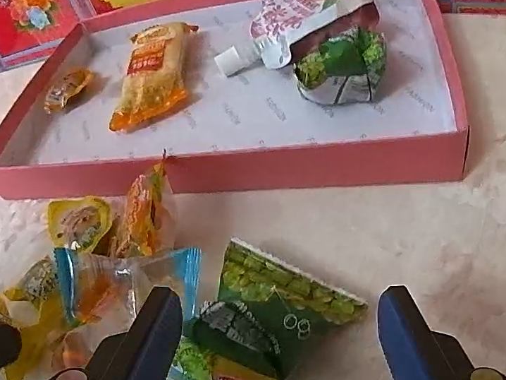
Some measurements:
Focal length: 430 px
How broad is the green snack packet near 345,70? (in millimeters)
A gripper closing on the green snack packet near 345,70 needs an opening of about 45 millimeters.
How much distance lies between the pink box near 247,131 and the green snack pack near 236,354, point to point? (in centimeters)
Measured in 3D, the distance from the pink box near 247,131 to the green snack pack near 236,354 is 13.4 centimeters.
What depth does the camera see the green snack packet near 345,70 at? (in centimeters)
In camera coordinates, the green snack packet near 345,70 has a depth of 20.2 centimeters.
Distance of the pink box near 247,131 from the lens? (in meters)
The distance from the camera to the pink box near 247,131 is 0.233 meters.
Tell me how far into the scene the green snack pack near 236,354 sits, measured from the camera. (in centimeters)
The camera sees the green snack pack near 236,354 at a depth of 12.6 centimeters.
